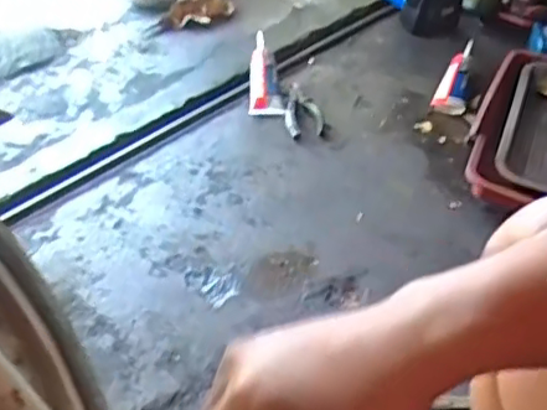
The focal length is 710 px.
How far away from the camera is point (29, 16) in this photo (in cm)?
164.2

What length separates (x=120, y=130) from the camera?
120.9cm

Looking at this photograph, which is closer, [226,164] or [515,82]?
[226,164]

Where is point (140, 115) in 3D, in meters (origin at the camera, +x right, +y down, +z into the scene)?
(-0.234, -0.158, 1.237)

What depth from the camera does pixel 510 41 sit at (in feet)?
5.22

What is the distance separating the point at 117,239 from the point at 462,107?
666 mm

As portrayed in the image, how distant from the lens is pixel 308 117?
4.028 ft

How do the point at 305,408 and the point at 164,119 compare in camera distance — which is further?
the point at 164,119

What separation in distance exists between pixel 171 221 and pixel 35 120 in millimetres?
360

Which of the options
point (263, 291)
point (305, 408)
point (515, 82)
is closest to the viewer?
point (305, 408)

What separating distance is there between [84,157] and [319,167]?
374 mm

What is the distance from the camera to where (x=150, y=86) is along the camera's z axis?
49.78 inches

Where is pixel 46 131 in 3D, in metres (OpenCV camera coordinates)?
(-0.388, -0.125, 1.197)

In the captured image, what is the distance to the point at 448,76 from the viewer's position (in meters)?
1.28

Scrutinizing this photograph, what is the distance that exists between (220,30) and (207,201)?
51.1cm

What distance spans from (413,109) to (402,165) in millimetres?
162

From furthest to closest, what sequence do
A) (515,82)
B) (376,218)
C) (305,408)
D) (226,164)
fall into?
(515,82) → (226,164) → (376,218) → (305,408)

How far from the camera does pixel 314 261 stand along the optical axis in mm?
982

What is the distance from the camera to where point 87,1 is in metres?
1.61

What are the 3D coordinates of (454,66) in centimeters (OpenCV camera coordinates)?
(33.2, -25.5, 129.4)

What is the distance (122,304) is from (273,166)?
1.177 ft

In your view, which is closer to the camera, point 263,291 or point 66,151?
point 263,291

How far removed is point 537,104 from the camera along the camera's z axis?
1257mm
